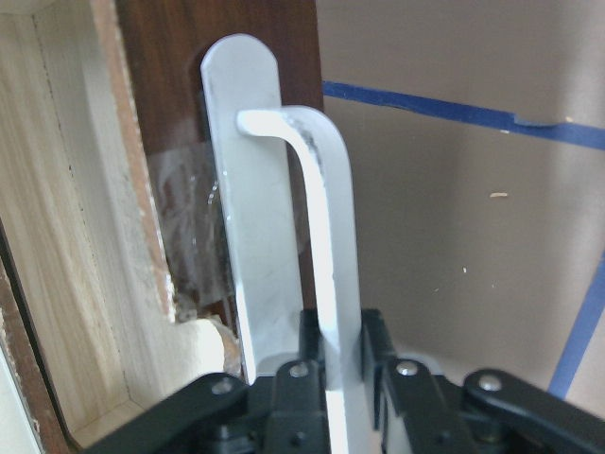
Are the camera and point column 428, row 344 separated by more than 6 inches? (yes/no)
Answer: Yes
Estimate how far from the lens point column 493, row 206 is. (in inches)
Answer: 10 inches
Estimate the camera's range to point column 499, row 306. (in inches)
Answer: 10 inches
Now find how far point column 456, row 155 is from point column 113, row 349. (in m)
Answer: 0.30 metres
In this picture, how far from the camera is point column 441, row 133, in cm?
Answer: 26 centimetres
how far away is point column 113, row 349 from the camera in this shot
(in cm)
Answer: 36 centimetres
